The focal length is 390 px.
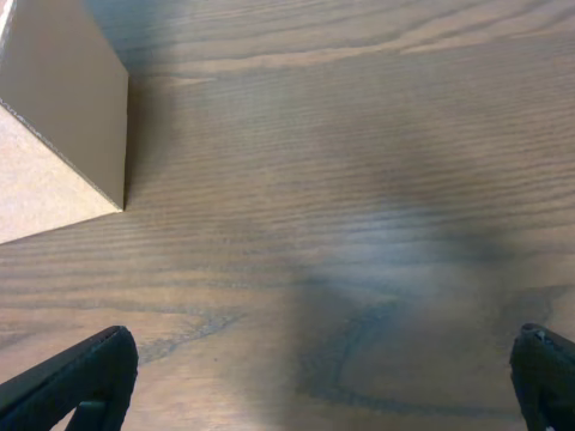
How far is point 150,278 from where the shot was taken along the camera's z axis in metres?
0.22

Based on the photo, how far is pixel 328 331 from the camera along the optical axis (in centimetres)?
18.6

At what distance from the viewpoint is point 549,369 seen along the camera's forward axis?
0.247 ft

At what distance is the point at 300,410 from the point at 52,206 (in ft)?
0.57

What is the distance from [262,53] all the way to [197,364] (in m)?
0.23

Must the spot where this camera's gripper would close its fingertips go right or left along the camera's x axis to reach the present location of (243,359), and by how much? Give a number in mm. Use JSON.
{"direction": "left", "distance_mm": 28}

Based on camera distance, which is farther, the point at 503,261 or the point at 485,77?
the point at 485,77

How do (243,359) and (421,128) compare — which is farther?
(421,128)

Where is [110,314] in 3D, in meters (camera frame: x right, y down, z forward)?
(-0.093, 0.053, 0.214)

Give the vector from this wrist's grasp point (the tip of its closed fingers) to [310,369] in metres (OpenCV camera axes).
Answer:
(0.003, 0.037, 0.084)

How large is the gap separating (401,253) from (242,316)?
0.287 ft

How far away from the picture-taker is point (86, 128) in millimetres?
231

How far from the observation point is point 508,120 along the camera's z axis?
0.23m

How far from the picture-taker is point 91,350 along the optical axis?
8.3 centimetres

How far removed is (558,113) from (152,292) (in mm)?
259

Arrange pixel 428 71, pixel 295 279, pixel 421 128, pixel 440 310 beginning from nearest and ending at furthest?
pixel 440 310, pixel 295 279, pixel 421 128, pixel 428 71

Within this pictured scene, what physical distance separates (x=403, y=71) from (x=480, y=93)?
2.15 inches

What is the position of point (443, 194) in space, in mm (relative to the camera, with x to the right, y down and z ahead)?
(87, -12, 210)

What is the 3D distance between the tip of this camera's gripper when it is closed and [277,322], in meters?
0.10

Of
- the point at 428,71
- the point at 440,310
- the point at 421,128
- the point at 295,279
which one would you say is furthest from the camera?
the point at 428,71

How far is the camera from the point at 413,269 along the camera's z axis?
19.2 centimetres

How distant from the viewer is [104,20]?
0.36m

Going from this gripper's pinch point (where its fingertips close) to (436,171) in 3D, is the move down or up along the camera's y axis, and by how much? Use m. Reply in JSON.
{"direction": "up", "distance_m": 0.060}

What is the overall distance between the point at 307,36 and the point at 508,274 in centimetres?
22.7

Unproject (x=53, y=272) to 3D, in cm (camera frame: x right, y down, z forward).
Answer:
(-13.4, 3.3, 23.5)

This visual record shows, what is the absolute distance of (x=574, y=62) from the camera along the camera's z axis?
239 millimetres

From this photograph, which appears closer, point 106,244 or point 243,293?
point 243,293
